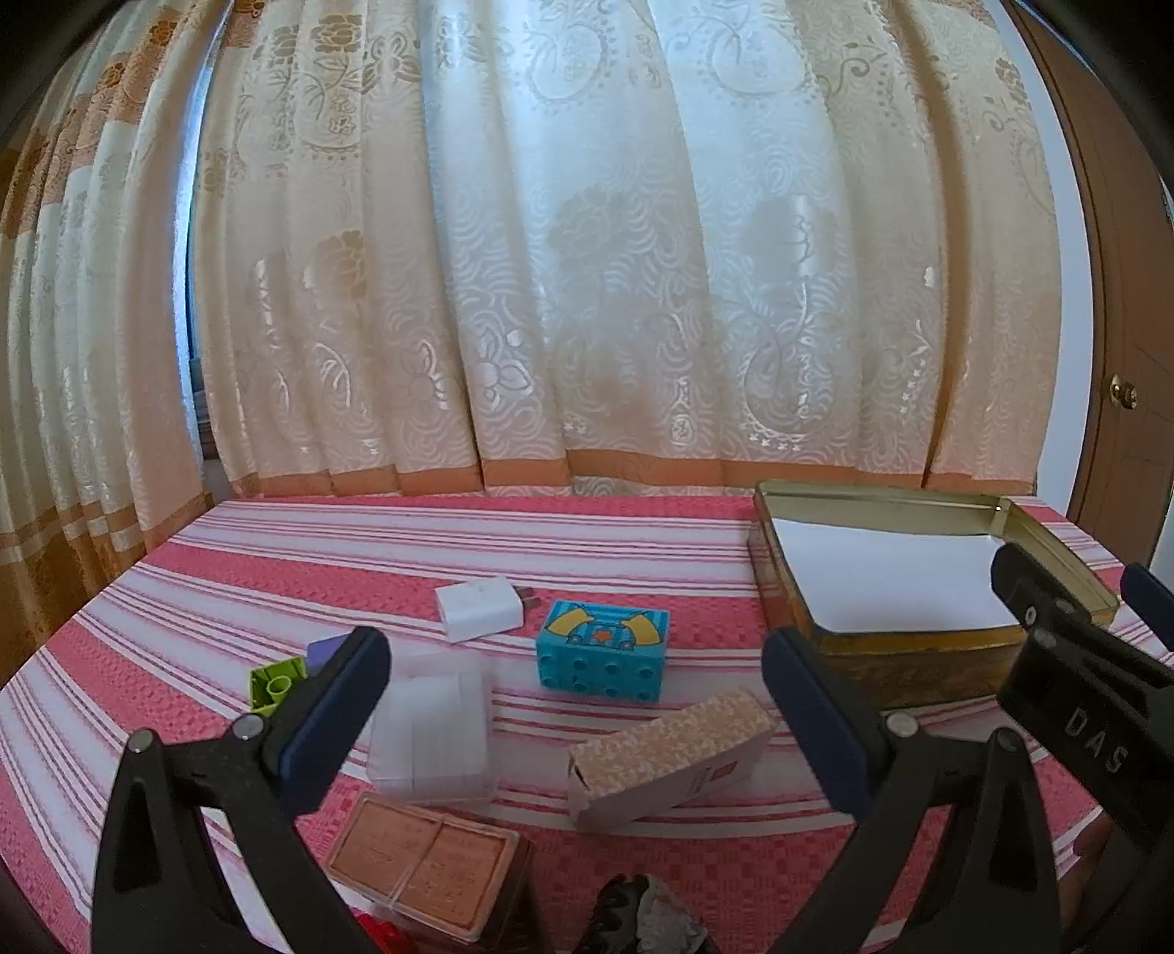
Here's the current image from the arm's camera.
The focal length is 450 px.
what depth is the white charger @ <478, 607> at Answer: 25.4 centimetres
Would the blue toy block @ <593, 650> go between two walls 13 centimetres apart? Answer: yes
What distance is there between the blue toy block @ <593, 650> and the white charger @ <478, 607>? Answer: 8.1 centimetres
